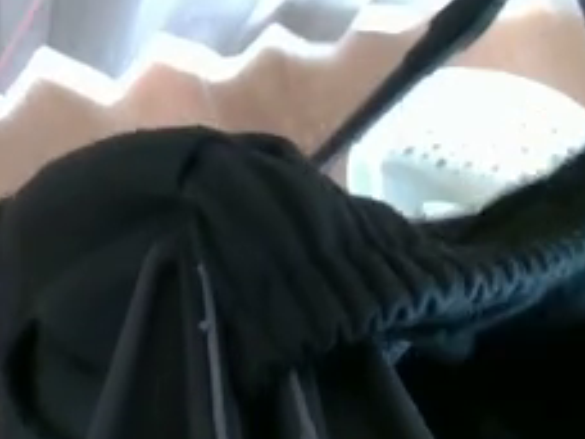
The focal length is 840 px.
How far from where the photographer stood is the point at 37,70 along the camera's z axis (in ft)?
4.395

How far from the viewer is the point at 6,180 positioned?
126.6 centimetres

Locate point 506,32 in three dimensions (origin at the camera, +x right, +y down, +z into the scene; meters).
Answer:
(0.406, -0.363, 1.738)

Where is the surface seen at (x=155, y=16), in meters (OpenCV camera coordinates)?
(-0.213, -0.308, 1.280)

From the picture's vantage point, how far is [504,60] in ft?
5.600

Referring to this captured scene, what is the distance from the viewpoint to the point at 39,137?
131.0 cm

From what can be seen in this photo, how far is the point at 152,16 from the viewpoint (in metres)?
1.267

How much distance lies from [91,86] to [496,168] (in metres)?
0.672

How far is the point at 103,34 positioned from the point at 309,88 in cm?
41.5

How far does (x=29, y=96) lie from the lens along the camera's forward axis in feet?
4.358

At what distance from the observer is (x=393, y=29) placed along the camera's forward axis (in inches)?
64.25

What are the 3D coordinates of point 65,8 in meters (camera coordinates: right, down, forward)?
(-0.335, -0.309, 1.214)

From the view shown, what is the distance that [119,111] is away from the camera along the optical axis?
4.515 ft

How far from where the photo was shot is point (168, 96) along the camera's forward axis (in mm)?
1417
